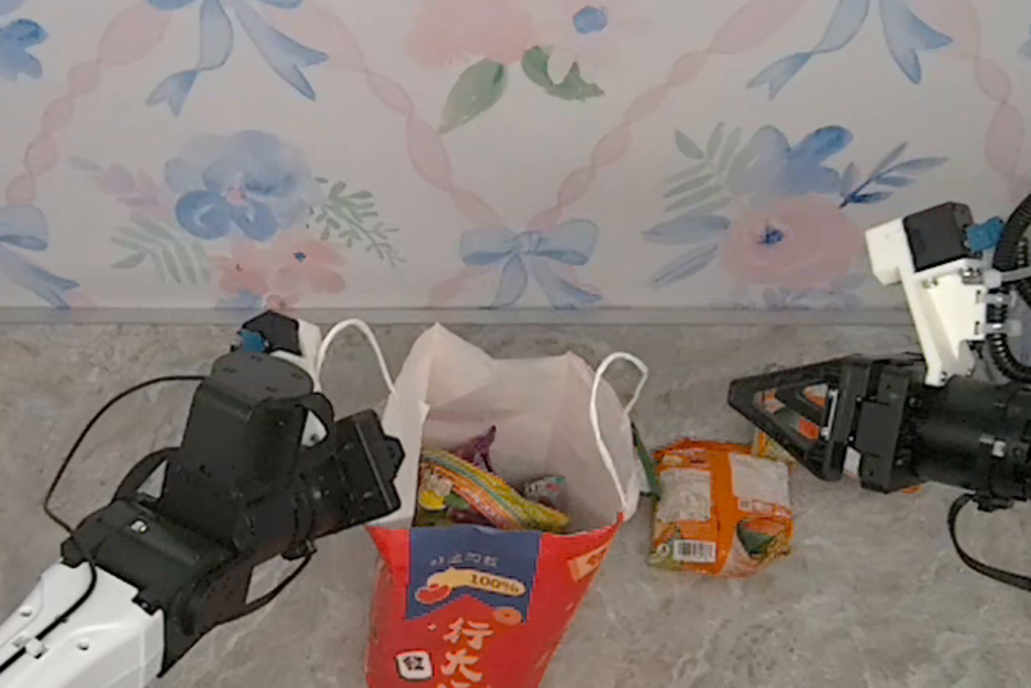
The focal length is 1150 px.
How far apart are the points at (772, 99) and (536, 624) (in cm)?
58.5
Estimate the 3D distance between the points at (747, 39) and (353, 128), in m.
0.365
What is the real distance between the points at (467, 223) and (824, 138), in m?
0.355
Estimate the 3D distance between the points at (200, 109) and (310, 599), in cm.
46.6
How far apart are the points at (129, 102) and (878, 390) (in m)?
0.749
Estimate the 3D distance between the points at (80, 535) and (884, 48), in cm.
85.4
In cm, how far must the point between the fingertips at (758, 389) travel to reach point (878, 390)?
10.2
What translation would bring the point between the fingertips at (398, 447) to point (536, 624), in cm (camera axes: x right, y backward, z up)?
9.6, 1.2, -12.3
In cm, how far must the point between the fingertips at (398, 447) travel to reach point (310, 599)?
25.5
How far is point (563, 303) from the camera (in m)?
1.270
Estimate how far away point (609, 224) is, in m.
1.186
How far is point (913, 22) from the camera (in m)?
1.009
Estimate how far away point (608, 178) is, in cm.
113.8
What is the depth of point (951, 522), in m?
0.596
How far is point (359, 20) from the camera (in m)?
1.013
